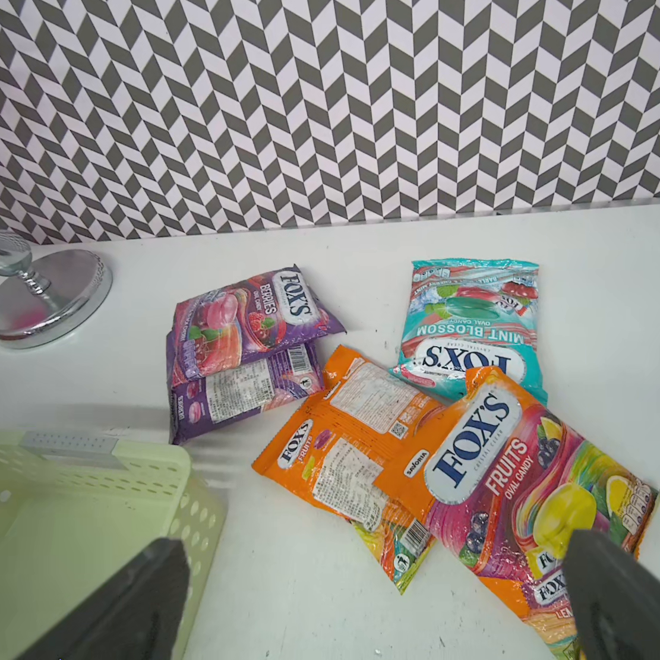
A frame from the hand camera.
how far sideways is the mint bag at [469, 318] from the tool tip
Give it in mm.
116 mm to the right
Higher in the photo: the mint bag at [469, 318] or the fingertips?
the mint bag at [469, 318]
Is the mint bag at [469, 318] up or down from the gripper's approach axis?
down
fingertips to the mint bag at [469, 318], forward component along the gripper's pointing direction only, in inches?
11.3 in
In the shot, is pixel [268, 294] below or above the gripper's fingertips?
above
